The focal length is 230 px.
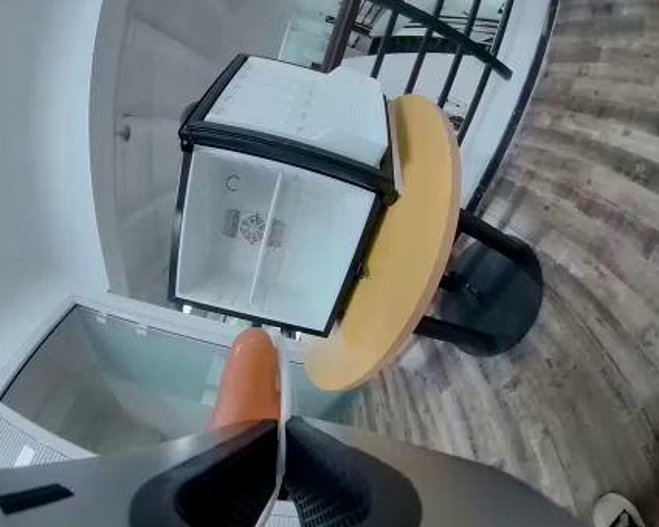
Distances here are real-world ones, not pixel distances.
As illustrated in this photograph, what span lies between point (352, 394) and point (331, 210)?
158.2cm

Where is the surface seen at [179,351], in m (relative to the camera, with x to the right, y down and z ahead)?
(-1.140, 0.648, 1.468)

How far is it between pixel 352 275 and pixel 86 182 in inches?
71.73

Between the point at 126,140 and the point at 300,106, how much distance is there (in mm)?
2922

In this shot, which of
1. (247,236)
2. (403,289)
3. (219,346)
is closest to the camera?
(403,289)

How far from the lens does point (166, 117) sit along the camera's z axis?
2365mm

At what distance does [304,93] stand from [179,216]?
0.423 meters

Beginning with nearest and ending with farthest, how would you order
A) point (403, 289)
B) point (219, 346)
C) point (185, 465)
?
1. point (185, 465)
2. point (403, 289)
3. point (219, 346)

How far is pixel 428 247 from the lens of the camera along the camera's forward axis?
0.392 m

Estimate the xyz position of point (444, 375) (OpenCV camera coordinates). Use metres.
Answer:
(0.594, 0.537, 1.063)

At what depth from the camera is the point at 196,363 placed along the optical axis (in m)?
1.533

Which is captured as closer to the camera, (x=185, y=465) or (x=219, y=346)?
(x=185, y=465)

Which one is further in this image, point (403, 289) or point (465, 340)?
point (465, 340)

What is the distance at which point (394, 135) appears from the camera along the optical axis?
0.592 metres

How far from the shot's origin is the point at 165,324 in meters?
1.384

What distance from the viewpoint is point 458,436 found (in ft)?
2.724

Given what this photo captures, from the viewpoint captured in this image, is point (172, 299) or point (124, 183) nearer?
point (172, 299)

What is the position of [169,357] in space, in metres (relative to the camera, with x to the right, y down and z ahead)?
(-1.251, 0.717, 1.478)

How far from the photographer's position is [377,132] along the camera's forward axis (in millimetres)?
486

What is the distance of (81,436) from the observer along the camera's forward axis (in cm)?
94.9

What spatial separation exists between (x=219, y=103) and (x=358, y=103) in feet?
1.058

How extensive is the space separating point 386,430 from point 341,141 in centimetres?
151.8

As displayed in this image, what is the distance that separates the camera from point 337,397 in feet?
5.972
